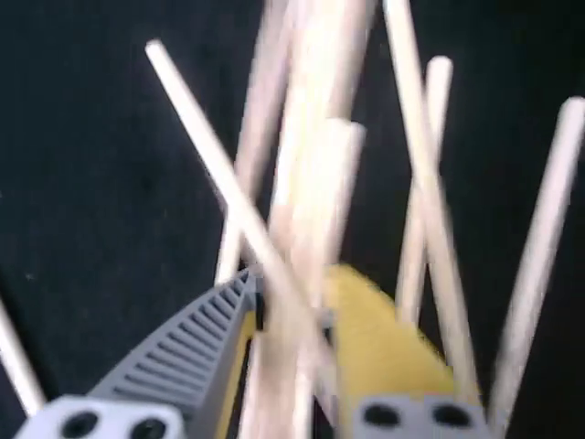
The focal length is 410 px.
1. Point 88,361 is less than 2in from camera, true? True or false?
false
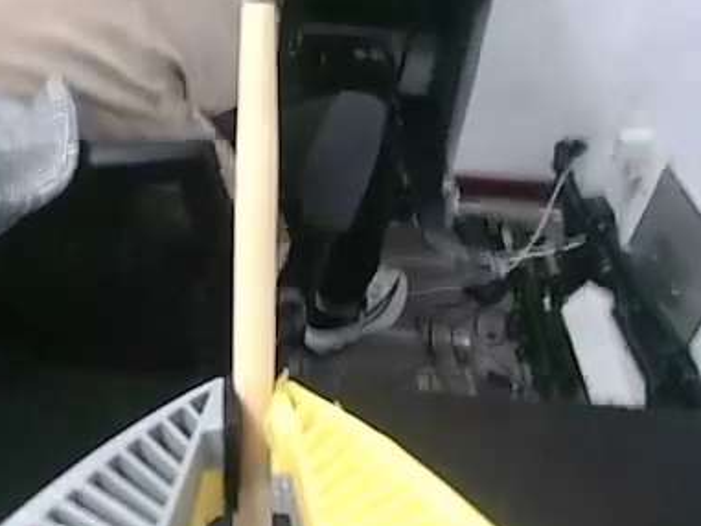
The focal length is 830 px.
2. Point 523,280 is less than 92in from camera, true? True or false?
true
